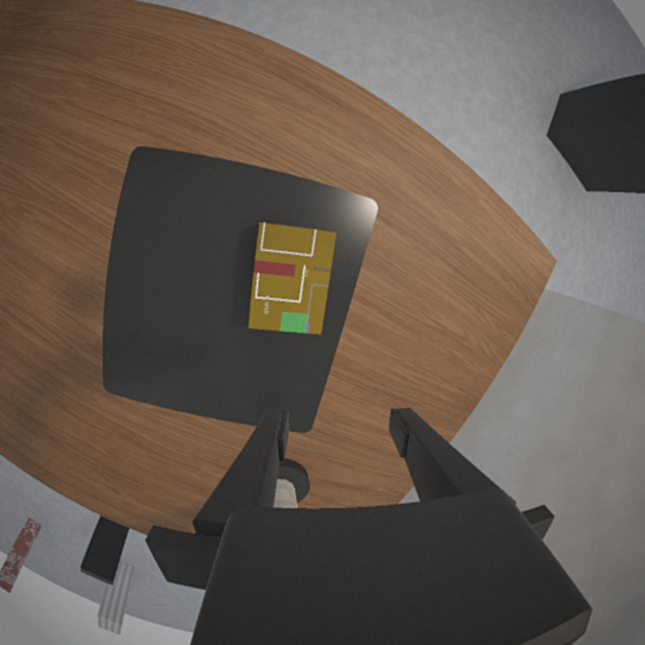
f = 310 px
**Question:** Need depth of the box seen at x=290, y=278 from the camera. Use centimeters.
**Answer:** The camera is 27.8 cm from the box seen at x=290, y=278.

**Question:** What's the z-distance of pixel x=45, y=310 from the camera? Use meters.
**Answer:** Around 0.274 m.

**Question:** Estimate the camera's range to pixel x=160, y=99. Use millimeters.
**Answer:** Depth: 237 mm.

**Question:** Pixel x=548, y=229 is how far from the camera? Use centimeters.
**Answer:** The depth is 138.5 cm.

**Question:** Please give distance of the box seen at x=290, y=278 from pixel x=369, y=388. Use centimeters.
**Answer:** About 18.2 cm.

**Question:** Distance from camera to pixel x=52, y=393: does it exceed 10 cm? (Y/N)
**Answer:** Y.

